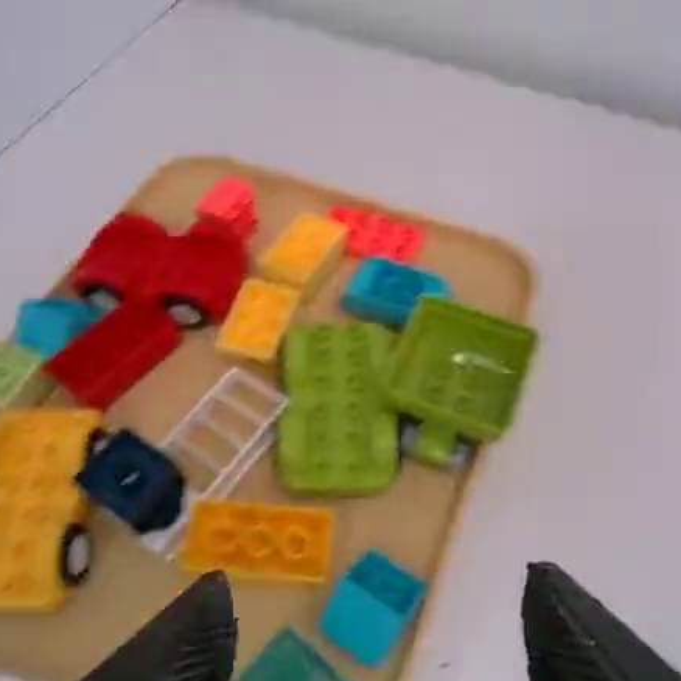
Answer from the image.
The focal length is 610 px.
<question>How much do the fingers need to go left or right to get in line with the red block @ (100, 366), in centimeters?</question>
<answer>Left by 14.5 centimeters</answer>
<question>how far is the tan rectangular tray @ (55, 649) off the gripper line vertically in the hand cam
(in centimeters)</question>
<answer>Down by 15.1 centimeters</answer>
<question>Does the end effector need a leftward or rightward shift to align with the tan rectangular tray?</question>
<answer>Left</answer>
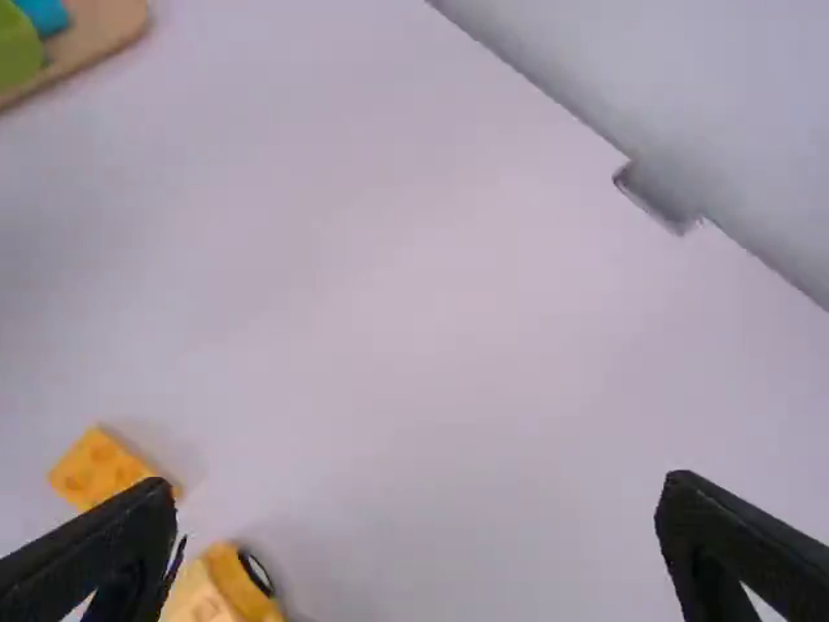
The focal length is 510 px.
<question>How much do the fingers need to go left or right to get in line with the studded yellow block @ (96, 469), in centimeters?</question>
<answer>Left by 15.9 centimeters</answer>
